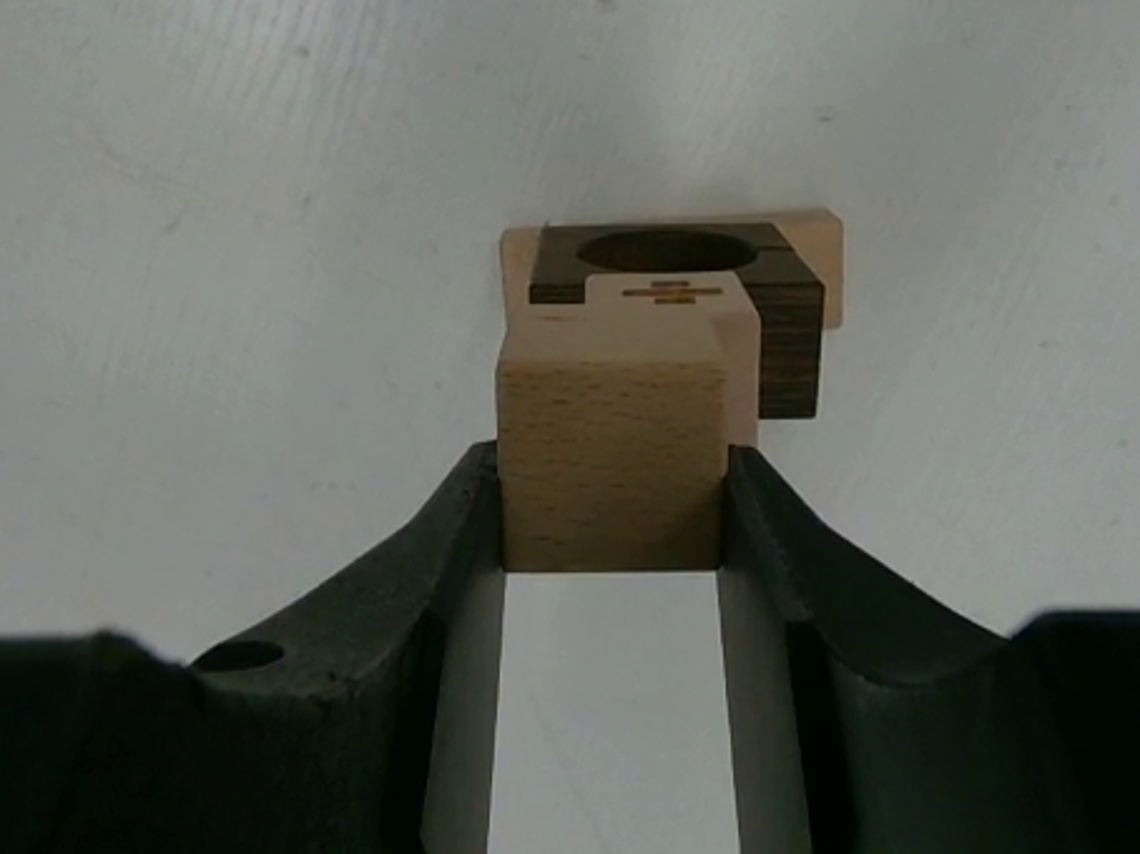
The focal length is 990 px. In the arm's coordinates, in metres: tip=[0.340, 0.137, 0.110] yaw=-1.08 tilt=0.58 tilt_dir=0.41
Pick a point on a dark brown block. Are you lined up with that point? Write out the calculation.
Dark brown block: pixel (779, 282)
Spot straight below the gripper: (621, 440)
Gap right in the image ≈ 0.033 m
Gap up in the image ≈ 0.011 m
Image right, in the arm's axes = (cos(yaw), sin(yaw)) = (cos(-1.08), sin(-1.08)) = (0.471, -0.882)
Image up, in the arm's axes = (-sin(yaw), cos(yaw)) = (0.882, 0.471)
Move = gap right * image right + gap up * image up = 0.033 * (0.471, -0.882) + 0.011 * (0.882, 0.471) = (0.025, -0.024) m
Goal = tip + move = (0.340, 0.137) + (0.025, -0.024) = (0.365, 0.113) m
Length of the move = sqrt(0.025^2 + (-0.024)^2) = 0.035 m
Lined up (within 0.02 m)? 0.035 >= 0.02, so no
